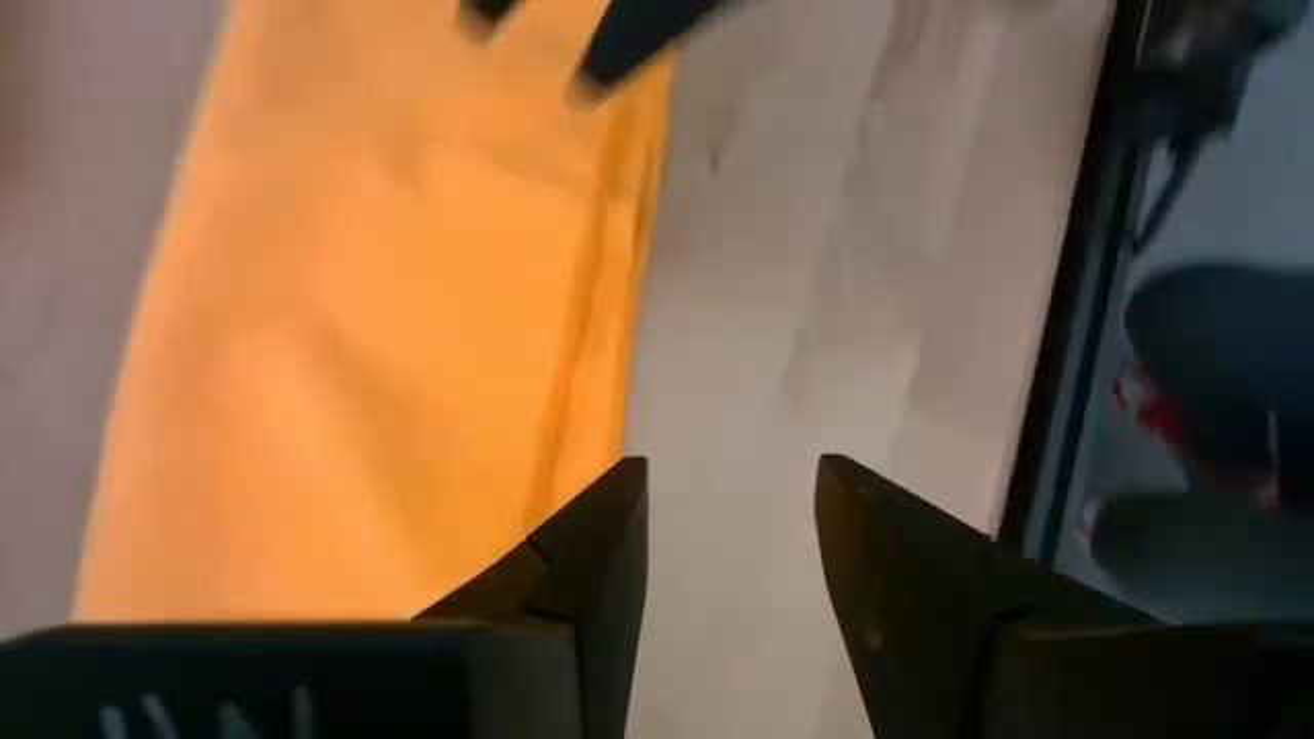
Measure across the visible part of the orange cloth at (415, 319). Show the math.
Actual span ~ 15.9 cm
Opposite edges: (146, 282), (629, 350)
Apparent span = sqrt((629 - 146)**2 + (350 - 282)**2) = 488 px
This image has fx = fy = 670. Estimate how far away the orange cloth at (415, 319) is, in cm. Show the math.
Depth = focal length * actual span / apparent span = 670 * 15.9 / 488 = 21.8 cm
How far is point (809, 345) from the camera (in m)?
0.243
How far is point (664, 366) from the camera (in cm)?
23.3
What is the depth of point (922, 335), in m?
0.250
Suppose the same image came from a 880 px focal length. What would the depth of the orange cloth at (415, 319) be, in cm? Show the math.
Depth = focal length * actual span / apparent span = 880 * 15.9 / 488 = 28.7 cm
